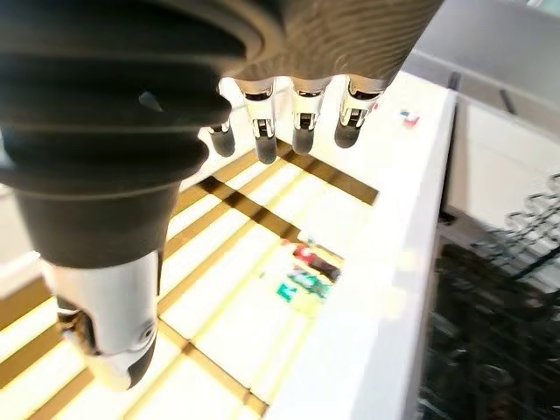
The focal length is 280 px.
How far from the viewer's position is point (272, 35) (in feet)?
0.20

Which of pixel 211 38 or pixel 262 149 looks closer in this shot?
pixel 211 38

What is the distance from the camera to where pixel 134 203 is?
0.183ft

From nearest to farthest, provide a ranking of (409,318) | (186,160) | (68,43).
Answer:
(68,43)
(186,160)
(409,318)

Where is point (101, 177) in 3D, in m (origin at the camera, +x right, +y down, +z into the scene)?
(-0.030, -0.008, 0.049)

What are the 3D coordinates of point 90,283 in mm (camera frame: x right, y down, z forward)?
(-41, 14, 62)

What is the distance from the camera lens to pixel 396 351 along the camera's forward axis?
23.9 cm

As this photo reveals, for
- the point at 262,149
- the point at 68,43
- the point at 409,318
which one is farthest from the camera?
the point at 409,318

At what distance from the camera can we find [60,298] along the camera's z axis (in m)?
0.06

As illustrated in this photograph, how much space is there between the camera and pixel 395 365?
230 mm

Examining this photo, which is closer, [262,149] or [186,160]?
[186,160]

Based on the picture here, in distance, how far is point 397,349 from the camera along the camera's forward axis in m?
0.24

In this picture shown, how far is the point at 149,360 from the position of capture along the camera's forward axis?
0.09 metres

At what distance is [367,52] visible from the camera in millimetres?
72

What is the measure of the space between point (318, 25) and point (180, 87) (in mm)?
35

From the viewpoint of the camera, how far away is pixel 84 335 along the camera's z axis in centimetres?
6.7

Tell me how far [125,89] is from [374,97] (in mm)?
96

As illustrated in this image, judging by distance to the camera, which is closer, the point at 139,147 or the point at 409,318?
the point at 139,147

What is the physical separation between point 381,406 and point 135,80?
24.8 centimetres

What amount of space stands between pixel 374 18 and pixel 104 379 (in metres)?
0.12

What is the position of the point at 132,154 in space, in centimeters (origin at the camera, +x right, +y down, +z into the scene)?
(-2.6, -1.3, 5.1)
